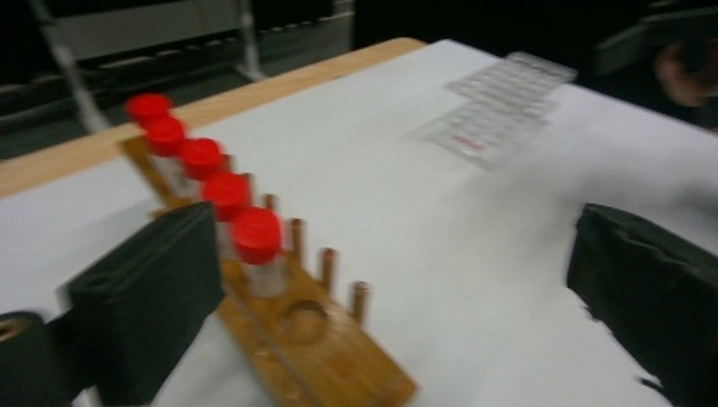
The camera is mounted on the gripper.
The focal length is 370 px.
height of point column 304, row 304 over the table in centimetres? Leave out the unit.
8.4

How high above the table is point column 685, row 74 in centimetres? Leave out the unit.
13.2

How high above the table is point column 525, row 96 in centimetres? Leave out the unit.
6.9

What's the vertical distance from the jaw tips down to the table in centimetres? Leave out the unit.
15.6

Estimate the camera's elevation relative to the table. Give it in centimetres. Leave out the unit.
23.7

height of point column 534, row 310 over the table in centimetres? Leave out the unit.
0.0

